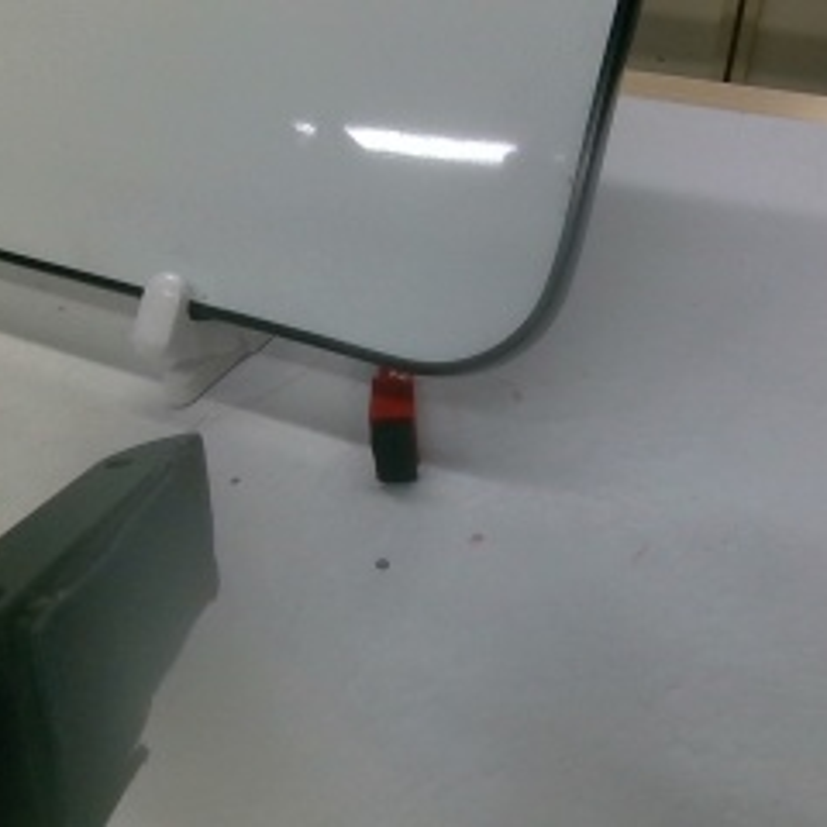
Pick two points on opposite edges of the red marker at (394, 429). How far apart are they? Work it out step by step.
True size: about 2.6 cm
Edges: (394, 373), (394, 480)
Size in pixels = 480 - 373 = 107 px
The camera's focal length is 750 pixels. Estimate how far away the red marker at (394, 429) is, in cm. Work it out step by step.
Distance from the camera = focal length * true size / size in pixels = 750 * 2.6 / 107 = 18.2 cm
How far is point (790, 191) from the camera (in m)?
0.287
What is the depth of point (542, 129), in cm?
16.4
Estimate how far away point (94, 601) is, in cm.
6.4
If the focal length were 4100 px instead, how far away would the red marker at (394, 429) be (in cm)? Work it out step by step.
Distance from the camera = focal length * true size / size in pixels = 4100 * 2.6 / 107 = 99.6 cm
